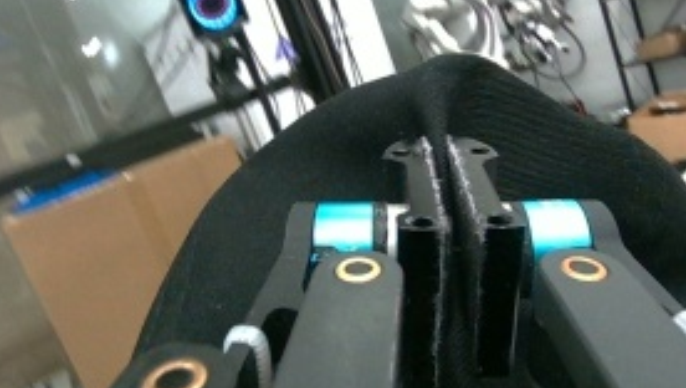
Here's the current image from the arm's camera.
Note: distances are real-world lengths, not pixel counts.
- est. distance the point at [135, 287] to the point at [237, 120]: 0.69 metres
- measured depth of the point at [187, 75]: 2.41 metres
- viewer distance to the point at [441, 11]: 2.96 metres
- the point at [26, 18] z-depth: 2.28 metres
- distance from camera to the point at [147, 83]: 2.55 metres
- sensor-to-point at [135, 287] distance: 1.76 metres
